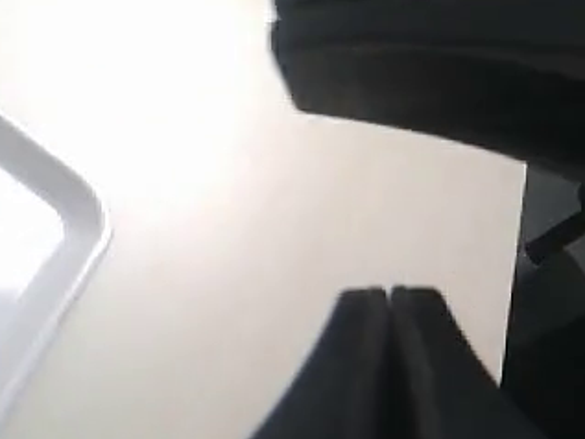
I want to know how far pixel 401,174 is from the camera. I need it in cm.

66.1 cm

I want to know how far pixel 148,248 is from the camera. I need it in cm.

47.5 cm

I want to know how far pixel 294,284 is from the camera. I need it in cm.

53.1 cm

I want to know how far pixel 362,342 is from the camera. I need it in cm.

10.0 cm

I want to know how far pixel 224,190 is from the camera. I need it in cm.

53.1 cm

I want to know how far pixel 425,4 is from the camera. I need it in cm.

13.3 cm

